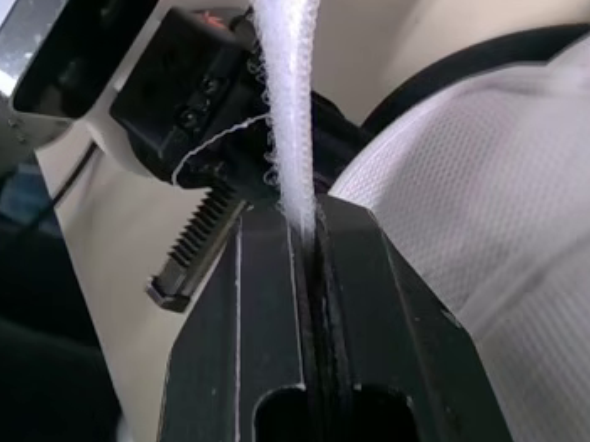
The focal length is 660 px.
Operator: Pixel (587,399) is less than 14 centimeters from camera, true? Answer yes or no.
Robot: Yes.
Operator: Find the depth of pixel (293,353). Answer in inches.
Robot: Approximately 2.6 inches.
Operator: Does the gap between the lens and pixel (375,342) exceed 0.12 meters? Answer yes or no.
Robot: No.
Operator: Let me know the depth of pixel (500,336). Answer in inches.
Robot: Approximately 3.7 inches.
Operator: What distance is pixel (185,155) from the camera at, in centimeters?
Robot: Approximately 17.1 centimeters.
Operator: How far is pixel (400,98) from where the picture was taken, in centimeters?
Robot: Approximately 20.0 centimeters.
